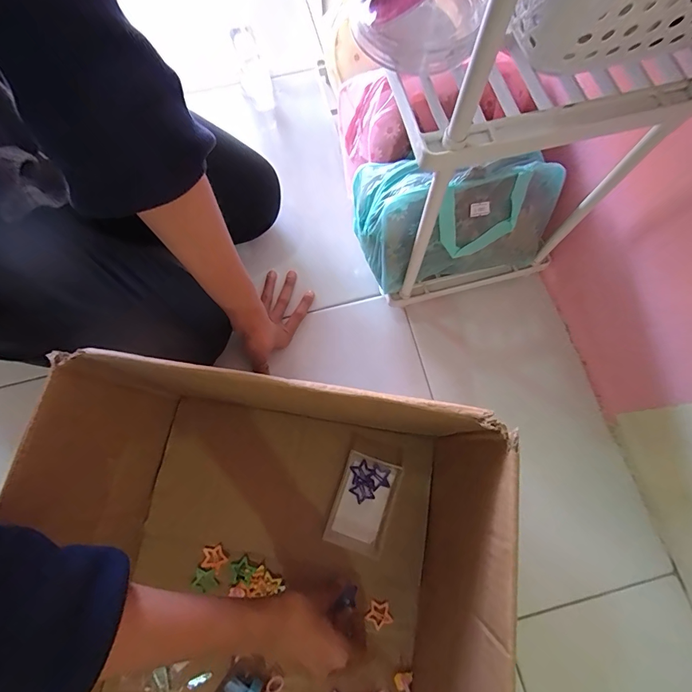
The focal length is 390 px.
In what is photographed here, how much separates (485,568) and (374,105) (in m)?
0.438

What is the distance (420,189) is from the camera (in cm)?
36.8

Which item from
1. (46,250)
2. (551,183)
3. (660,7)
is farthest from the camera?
(551,183)

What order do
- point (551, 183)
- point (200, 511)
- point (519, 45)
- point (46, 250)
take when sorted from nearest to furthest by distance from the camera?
1. point (519, 45)
2. point (46, 250)
3. point (551, 183)
4. point (200, 511)

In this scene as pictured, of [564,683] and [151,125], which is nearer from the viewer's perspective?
[151,125]

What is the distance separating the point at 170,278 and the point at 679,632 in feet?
2.189

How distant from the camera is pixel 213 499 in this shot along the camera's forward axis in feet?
1.473

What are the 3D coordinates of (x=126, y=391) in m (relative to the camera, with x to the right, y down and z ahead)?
(-0.207, 0.043, 0.372)

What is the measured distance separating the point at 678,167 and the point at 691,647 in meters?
0.481

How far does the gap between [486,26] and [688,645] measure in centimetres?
59.7

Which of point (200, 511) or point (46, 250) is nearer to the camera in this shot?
point (46, 250)

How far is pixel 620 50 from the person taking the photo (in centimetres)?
24.4

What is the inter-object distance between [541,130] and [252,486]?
42.8 cm

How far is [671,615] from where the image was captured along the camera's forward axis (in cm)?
42.6

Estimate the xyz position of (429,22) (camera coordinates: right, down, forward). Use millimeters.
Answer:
(55, -215, 261)

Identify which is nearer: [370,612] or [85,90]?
[85,90]

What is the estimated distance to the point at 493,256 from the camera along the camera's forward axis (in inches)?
17.15

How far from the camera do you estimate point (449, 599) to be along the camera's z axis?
372mm

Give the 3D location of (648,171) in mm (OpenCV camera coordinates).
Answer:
(255, -147, 332)

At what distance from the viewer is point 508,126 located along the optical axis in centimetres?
25.3

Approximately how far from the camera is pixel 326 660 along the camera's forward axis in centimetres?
34.5

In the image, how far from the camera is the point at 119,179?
0.243m

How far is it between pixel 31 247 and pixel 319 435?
336 mm
